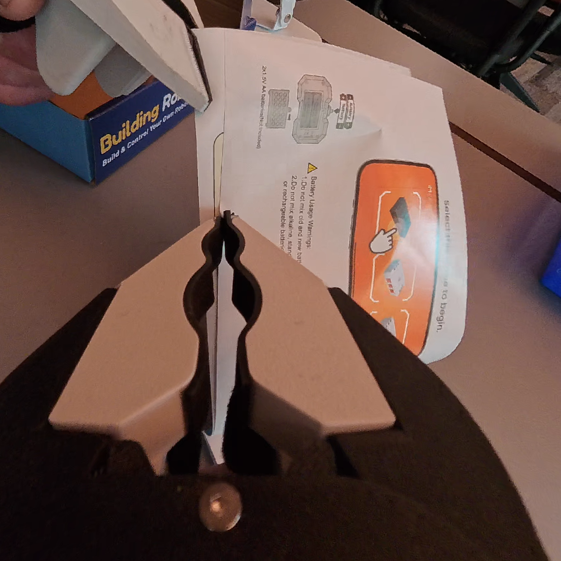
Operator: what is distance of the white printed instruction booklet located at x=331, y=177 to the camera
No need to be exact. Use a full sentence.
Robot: From the viewpoint of this photo, the white printed instruction booklet located at x=331, y=177 is 15 cm away.
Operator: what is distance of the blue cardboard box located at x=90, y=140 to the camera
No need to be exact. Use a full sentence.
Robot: From the viewpoint of this photo, the blue cardboard box located at x=90, y=140 is 21 cm away.
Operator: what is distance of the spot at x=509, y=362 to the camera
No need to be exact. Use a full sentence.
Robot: From the viewpoint of this photo, the spot at x=509, y=362 is 28 cm away.
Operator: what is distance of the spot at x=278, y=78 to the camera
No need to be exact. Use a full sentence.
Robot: From the viewpoint of this photo, the spot at x=278, y=78 is 14 cm away.
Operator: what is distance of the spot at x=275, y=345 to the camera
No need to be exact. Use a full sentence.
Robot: From the viewpoint of this photo, the spot at x=275, y=345 is 8 cm away.
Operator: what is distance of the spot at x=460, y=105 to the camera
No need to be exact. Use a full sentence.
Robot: From the viewpoint of this photo, the spot at x=460, y=105 is 48 cm away.
